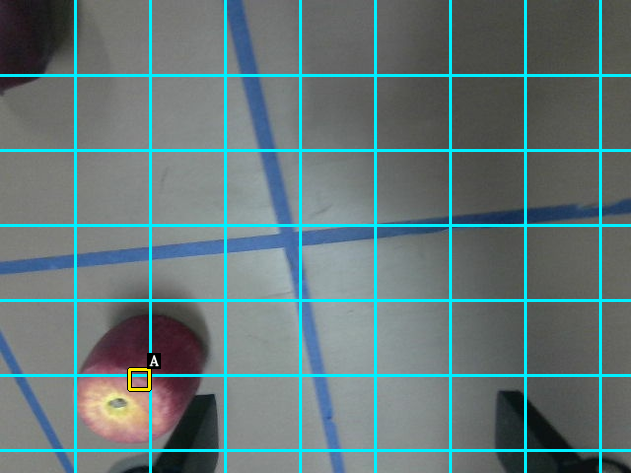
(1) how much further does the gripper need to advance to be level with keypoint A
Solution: Looks like 5.1 inches.
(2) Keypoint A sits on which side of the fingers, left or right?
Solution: Left for keypoint A.
